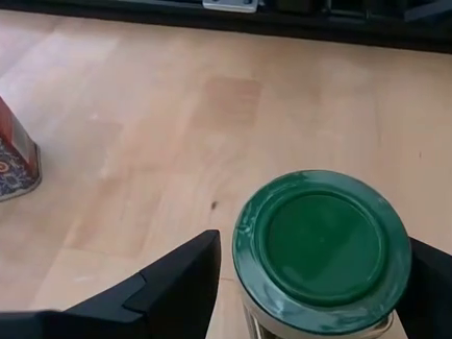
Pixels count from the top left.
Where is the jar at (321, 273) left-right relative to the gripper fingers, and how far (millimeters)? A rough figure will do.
2 millimetres to the right.
